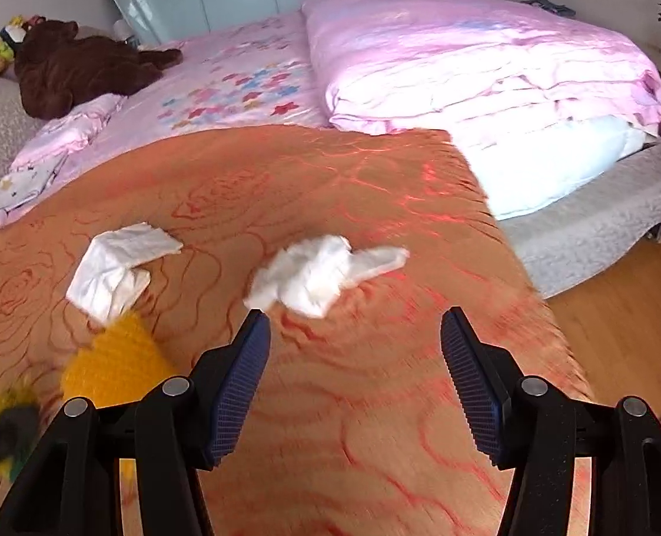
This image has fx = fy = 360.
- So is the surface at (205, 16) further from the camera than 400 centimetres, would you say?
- Nope
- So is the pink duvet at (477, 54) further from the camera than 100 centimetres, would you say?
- Nope
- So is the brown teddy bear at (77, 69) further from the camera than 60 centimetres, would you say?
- Yep
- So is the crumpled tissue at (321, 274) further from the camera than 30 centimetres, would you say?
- Nope
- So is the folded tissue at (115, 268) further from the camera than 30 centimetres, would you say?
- Nope
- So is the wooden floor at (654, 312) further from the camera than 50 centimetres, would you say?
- Yep
